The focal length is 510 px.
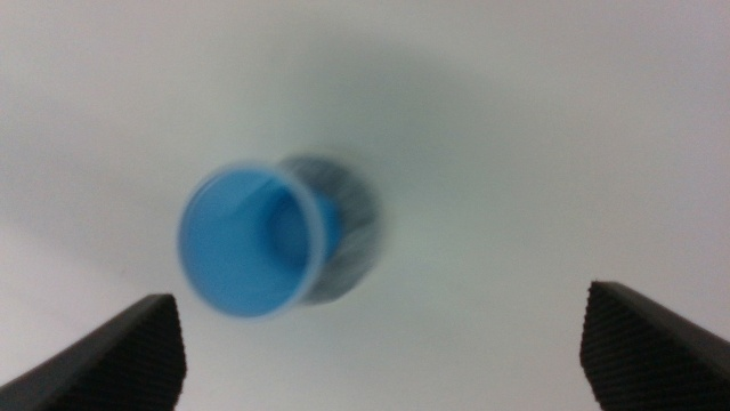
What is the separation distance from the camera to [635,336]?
9.8cm

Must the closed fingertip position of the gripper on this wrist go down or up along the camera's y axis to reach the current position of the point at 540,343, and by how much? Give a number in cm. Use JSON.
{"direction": "down", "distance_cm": 3.9}

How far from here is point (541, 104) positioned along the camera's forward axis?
269 mm

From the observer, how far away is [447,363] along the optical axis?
28.4cm

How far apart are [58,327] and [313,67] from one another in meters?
0.225

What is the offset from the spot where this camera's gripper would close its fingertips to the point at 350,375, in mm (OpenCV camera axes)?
(-11, 63, 176)

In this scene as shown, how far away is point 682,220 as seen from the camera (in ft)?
0.852

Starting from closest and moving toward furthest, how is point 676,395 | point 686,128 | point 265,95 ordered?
point 676,395
point 686,128
point 265,95

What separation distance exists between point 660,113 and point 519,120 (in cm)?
6.8

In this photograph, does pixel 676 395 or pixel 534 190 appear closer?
pixel 676 395

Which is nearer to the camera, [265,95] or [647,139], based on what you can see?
[647,139]

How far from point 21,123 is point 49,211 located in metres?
0.058

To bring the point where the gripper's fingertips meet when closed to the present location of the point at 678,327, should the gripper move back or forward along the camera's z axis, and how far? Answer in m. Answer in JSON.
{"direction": "back", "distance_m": 0.026}

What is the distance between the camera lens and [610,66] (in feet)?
0.866

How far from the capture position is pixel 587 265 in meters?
0.267

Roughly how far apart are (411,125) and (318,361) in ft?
0.475

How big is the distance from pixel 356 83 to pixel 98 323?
213mm

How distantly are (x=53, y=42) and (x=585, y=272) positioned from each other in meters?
0.336

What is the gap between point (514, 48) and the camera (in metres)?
0.270

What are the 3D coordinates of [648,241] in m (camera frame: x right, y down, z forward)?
(0.148, 0.017, 0.263)

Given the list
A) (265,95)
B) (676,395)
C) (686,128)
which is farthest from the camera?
(265,95)

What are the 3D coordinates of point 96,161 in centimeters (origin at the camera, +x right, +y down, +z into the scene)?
(-15.9, -2.8, 31.5)

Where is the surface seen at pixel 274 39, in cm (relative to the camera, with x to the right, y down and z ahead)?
(-4.8, -9.7, 29.7)

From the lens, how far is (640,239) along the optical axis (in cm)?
26.4

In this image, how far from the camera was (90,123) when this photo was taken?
0.315 metres

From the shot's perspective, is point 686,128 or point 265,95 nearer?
point 686,128

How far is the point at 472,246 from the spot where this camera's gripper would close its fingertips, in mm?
170
